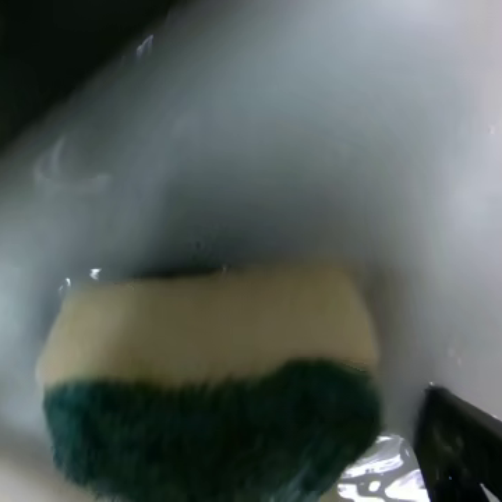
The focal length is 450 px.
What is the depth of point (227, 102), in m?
0.073
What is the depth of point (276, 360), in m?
0.066
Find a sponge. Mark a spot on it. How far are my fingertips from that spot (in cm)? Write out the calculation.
Where the fingertips would meet: pixel (182, 412), depth ≈ 9.5 cm
Sponge: pixel (207, 370), depth ≈ 6.6 cm
Forward = object depth − fingertip depth = 6.6 − 9.5 = -2.9 cm
Right of the fingertips ≈ 0.4 cm
Down from the fingertips ≈ -1.7 cm
Total distance = √(forward² + right² + down²) = √((-2.9)² + 0.4² + (-1.7)²) = 3.4 cm
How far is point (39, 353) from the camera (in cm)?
9.0
